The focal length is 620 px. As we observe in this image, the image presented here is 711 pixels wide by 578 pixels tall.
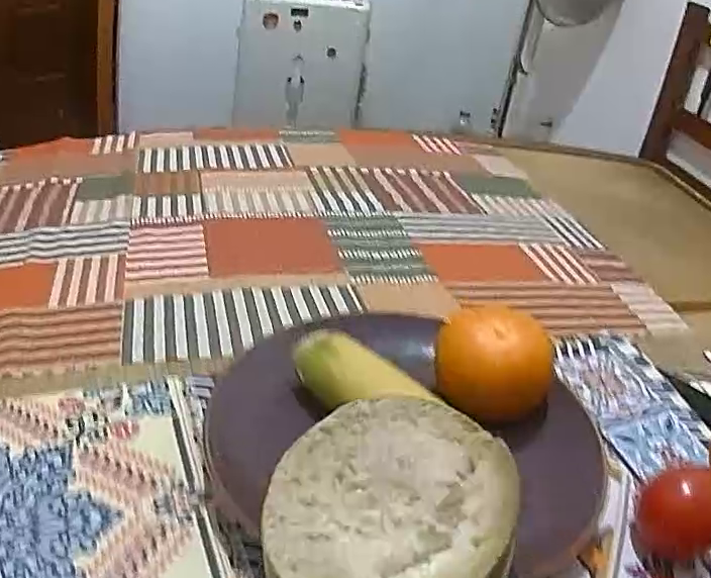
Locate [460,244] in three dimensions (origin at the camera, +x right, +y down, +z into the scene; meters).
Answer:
(0.161, -0.072, 0.962)

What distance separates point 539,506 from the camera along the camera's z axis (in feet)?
0.88

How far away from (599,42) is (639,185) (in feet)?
2.48

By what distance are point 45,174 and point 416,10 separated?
1.51 metres

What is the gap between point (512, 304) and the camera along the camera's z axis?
0.83 metres

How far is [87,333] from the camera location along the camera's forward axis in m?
0.67

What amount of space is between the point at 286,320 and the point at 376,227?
301 mm

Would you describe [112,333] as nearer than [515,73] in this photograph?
Yes

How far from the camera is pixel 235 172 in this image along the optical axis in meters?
1.11

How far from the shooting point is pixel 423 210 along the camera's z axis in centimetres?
104.9

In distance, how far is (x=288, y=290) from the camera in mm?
782

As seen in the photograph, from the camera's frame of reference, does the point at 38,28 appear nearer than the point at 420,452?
No

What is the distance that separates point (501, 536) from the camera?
0.07 m

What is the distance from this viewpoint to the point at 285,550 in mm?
75

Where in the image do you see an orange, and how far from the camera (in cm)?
(494, 360), 30.1 cm

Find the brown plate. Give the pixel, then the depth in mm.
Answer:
[560, 475], 284 mm

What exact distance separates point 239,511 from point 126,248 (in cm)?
68.2

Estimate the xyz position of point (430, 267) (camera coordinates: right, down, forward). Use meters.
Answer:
(0.106, -0.032, 0.881)

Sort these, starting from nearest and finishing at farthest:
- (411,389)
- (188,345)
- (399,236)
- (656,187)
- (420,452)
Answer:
(420,452), (411,389), (188,345), (399,236), (656,187)

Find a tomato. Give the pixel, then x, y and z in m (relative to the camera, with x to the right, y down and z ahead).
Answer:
[680,510], at (0.150, 0.097, 0.244)
